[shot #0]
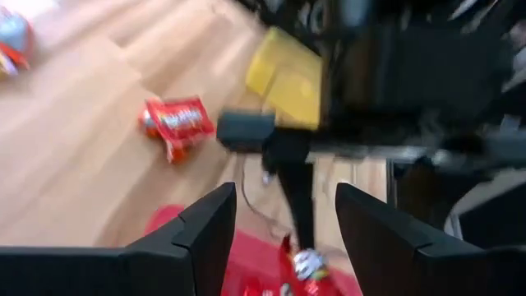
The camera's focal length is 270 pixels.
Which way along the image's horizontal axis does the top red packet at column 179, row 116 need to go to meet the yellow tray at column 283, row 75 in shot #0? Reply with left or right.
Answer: Right.
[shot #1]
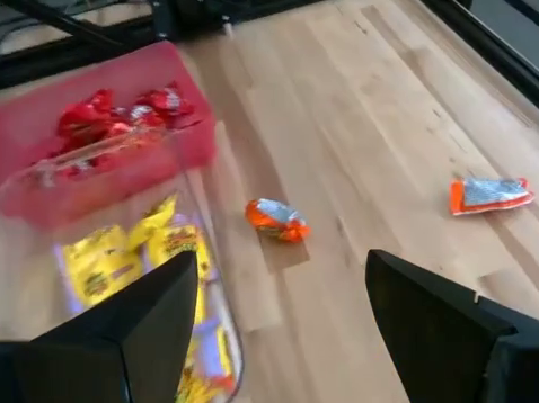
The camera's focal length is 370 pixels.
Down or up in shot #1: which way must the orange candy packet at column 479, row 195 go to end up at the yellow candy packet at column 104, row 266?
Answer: Down.
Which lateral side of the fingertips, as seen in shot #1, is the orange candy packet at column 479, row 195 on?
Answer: Right.
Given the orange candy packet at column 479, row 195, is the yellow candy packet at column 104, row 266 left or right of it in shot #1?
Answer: Left.
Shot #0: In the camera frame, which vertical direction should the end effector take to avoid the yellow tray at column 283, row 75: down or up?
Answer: Down.
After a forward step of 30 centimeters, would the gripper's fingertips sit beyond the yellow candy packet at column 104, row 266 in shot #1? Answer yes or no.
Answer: Yes.
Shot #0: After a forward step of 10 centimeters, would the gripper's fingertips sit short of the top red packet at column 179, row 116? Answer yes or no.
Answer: Yes.
